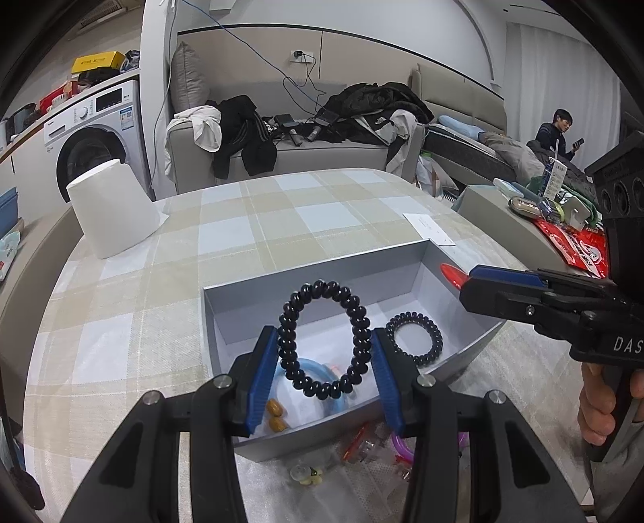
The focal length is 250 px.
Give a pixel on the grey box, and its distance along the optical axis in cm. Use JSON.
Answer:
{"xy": [323, 266], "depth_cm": 16.9}

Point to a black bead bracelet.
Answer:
(322, 298)

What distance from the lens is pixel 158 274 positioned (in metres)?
0.236

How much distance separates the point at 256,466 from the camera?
0.114 metres

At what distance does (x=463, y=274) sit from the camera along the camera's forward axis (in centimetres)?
12.7

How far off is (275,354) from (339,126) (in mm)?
1351

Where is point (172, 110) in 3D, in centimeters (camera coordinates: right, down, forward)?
(-79.0, -86.8, 91.6)

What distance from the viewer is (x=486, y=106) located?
189.0 cm

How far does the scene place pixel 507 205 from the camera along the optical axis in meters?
0.354

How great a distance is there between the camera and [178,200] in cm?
38.2

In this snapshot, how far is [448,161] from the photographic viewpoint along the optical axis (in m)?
1.651

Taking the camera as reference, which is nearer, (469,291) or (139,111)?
(469,291)

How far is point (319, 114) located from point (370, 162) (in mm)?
423

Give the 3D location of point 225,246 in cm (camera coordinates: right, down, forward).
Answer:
(-11.6, -3.3, 28.0)

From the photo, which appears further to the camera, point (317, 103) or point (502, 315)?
point (317, 103)

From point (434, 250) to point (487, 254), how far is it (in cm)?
18.8

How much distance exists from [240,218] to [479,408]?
34.2 cm

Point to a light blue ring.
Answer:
[318, 370]

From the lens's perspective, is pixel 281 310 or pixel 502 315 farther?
pixel 281 310

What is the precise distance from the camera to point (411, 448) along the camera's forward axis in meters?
0.125

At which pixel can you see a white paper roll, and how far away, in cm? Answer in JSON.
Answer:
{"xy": [113, 209], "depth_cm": 23.1}

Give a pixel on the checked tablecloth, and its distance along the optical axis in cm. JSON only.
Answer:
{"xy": [282, 209], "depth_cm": 35.5}
